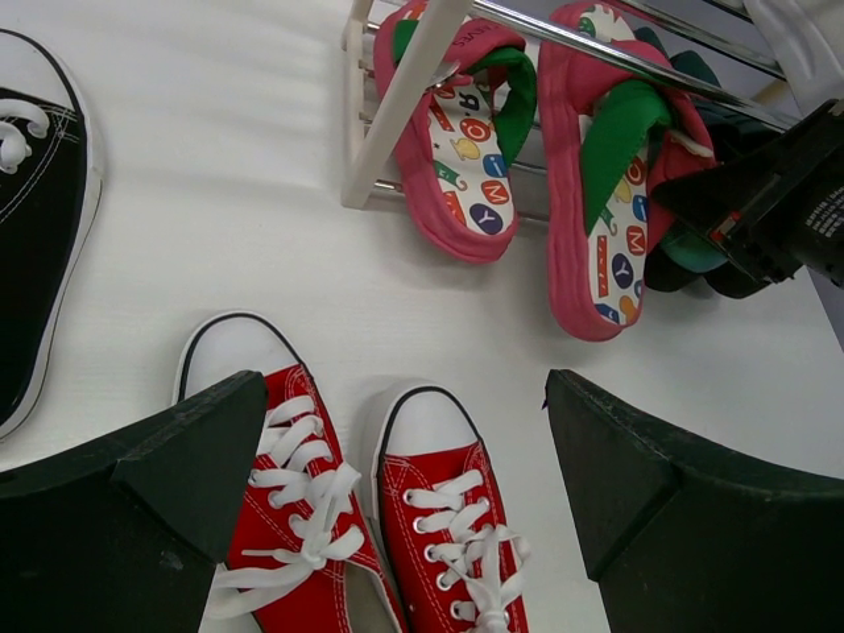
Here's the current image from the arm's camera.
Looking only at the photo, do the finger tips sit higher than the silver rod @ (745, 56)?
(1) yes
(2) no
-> (2) no
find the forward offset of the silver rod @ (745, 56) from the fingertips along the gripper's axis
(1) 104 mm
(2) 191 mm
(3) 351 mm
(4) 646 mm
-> (3) 351 mm
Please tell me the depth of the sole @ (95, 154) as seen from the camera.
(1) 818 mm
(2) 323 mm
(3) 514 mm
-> (2) 323 mm
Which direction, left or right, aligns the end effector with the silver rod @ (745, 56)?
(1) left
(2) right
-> (2) right
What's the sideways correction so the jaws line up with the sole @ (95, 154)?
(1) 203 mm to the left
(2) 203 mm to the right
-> (1) 203 mm to the left
